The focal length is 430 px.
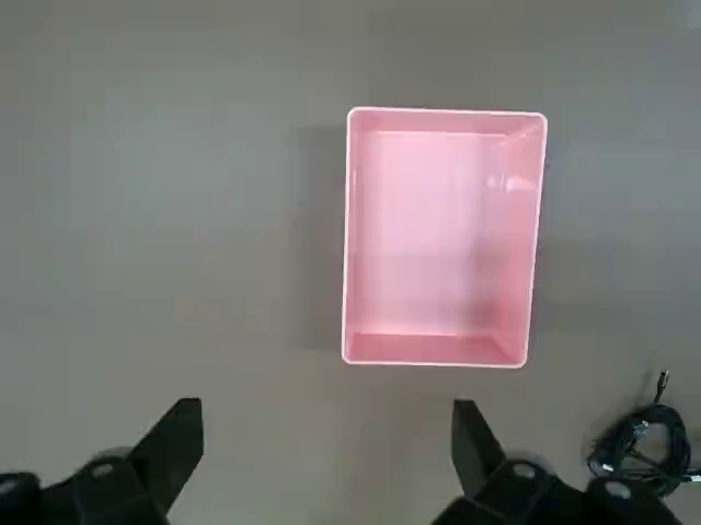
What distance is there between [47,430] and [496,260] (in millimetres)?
761

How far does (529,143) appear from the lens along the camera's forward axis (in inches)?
21.54

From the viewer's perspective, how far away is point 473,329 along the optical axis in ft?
2.128

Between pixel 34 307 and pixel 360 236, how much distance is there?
1.693 ft

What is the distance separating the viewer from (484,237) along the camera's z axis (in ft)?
2.054

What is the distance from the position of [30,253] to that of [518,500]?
0.763 m

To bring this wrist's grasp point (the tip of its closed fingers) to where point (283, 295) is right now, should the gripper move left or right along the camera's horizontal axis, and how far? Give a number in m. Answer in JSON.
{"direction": "left", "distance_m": 0.096}

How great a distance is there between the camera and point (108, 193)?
0.623 metres

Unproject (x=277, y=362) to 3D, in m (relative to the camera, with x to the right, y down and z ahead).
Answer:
(-0.116, 0.146, 0.661)

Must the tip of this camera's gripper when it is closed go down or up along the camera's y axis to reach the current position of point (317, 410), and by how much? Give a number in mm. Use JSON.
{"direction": "down", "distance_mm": 175}

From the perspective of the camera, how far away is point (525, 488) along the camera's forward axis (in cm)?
8.9

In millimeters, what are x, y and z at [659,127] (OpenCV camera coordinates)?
(440, -202, 602)

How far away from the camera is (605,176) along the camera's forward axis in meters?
0.614

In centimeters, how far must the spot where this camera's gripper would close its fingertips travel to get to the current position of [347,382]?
52.5

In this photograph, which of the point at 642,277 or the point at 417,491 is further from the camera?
the point at 417,491

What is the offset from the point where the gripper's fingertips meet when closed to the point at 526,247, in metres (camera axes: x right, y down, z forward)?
(0.237, -0.078, 0.402)

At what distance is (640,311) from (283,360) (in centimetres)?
55.4

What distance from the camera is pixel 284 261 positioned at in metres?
0.636

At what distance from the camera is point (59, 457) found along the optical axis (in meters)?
0.689

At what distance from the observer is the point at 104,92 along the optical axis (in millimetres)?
601

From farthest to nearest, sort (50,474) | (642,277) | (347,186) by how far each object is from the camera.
(50,474) > (642,277) > (347,186)

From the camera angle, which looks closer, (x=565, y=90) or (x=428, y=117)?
(x=428, y=117)

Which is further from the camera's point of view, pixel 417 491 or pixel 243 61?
pixel 417 491

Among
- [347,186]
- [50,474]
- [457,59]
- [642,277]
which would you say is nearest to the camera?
[347,186]

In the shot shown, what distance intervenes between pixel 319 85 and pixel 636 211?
498 millimetres

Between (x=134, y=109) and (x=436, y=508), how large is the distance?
77.7cm

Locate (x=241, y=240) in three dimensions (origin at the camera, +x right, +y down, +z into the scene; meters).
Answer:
(-0.165, -0.042, 0.632)
